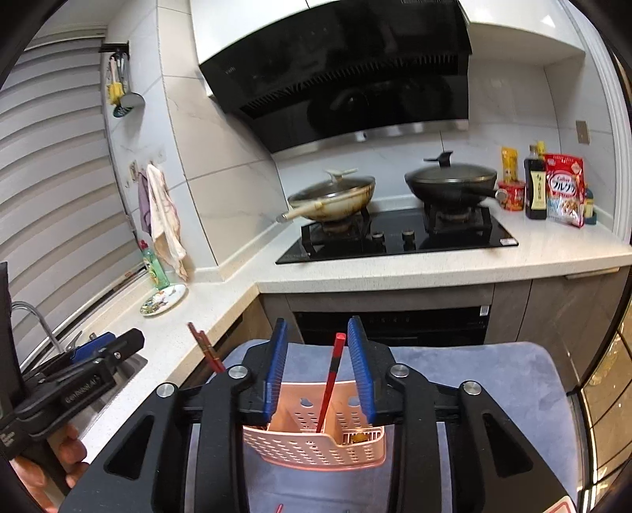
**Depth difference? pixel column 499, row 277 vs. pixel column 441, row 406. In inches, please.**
16.1

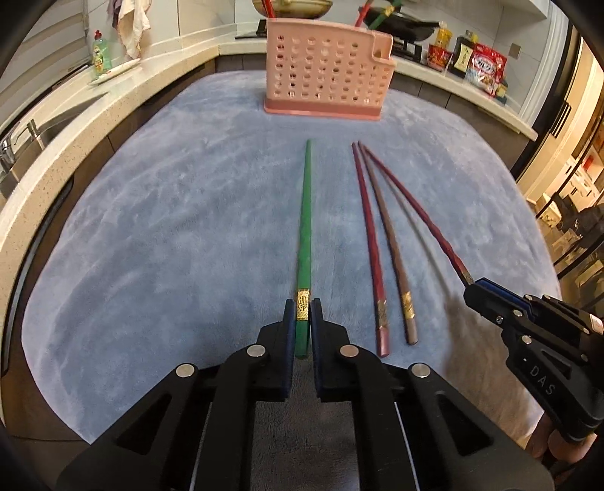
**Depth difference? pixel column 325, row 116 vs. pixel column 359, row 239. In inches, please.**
4.5

